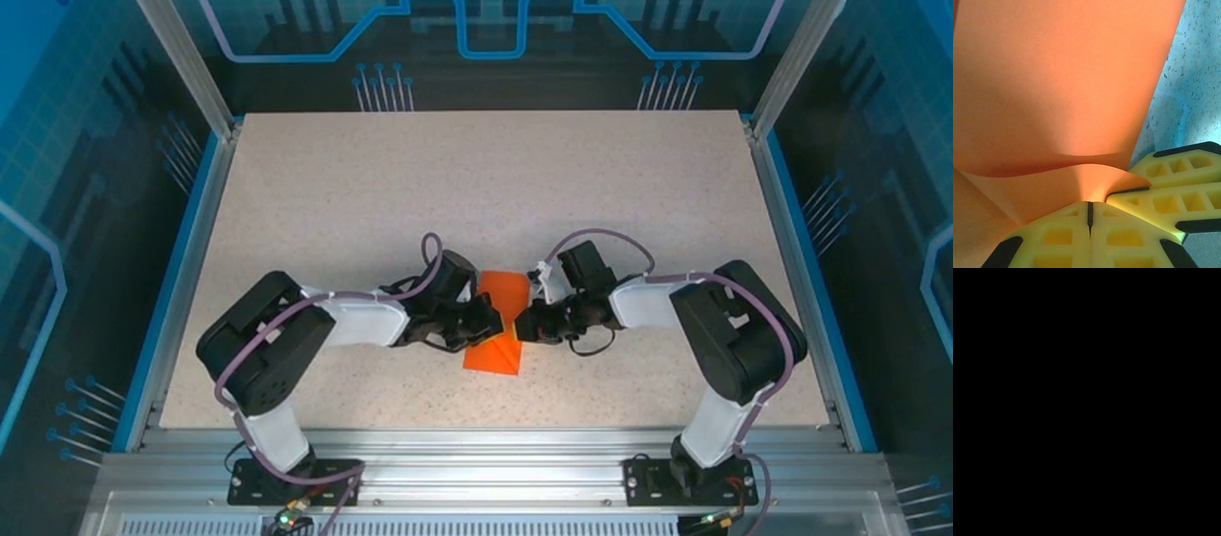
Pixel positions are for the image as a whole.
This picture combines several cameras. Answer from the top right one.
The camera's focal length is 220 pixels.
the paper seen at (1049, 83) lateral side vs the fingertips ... left
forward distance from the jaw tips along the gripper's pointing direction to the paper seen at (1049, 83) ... 0.7cm
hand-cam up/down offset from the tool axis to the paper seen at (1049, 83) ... up 5.4cm
